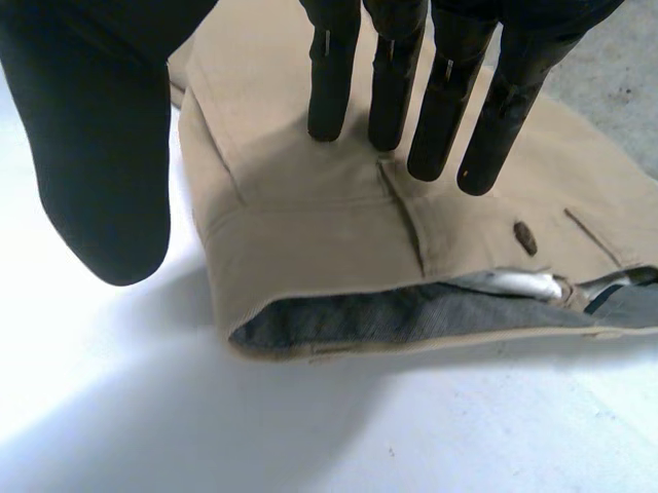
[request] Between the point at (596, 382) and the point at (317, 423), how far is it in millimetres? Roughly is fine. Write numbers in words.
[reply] two hundred twenty millimetres
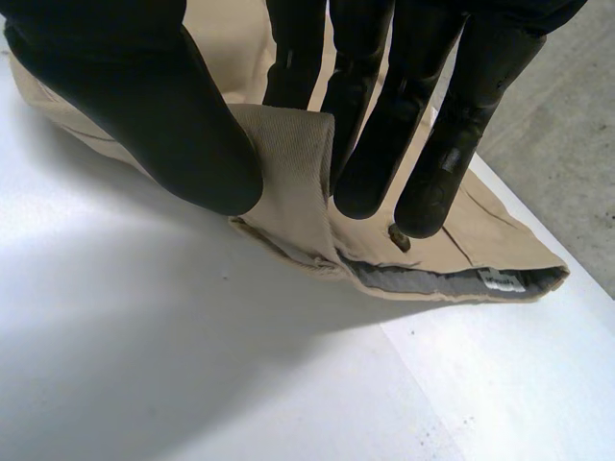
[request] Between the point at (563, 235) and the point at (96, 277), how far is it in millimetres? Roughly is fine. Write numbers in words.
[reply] six hundred seventy-one millimetres
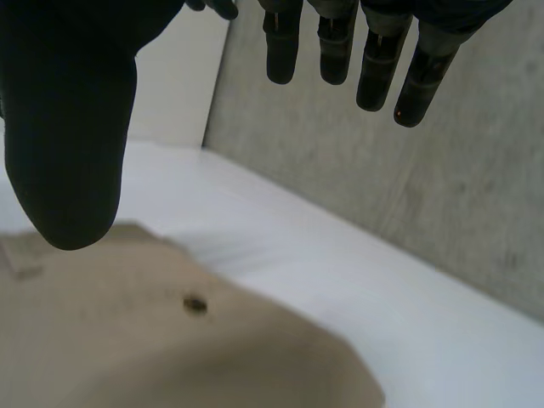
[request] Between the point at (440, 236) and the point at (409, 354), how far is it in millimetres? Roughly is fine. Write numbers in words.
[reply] two hundred eighty-five millimetres
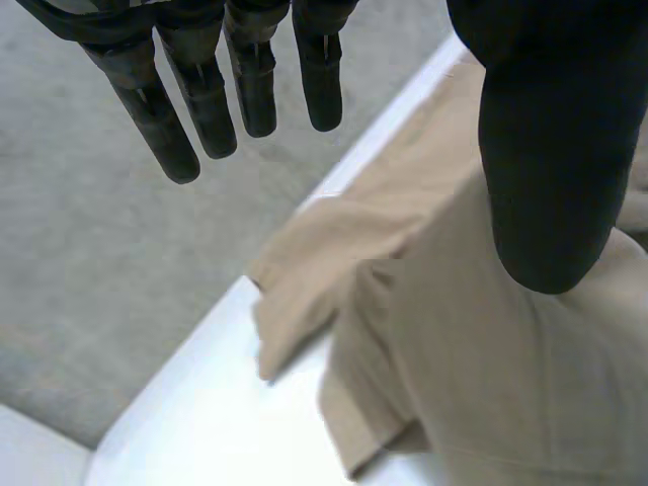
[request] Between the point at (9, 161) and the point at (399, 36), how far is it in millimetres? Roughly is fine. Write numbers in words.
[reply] seven hundred twenty millimetres
